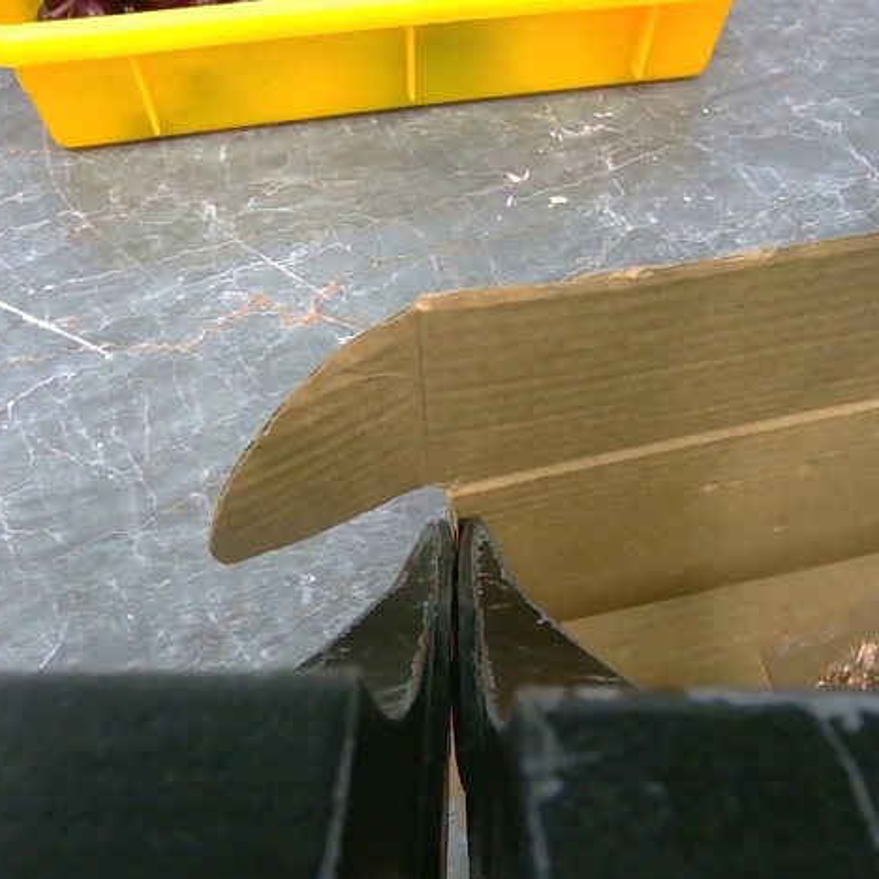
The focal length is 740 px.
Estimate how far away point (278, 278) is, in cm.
31.4
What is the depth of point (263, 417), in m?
0.276
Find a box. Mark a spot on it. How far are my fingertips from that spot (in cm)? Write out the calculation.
Where the fingertips would meet: at (458, 549), depth ≈ 14.9 cm
Box: at (134, 76), depth ≈ 32.1 cm
Ahead = object depth − fingertip depth = 32.1 − 14.9 = 17.2 cm
Right of the fingertips ≈ -14.5 cm
Down from the fingertips ≈ -18.5 cm
Distance = √(ahead² + right² + down²) = √(17.2² + (-14.5)² + (-18.5)²) = 29.1 cm
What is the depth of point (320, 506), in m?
0.117
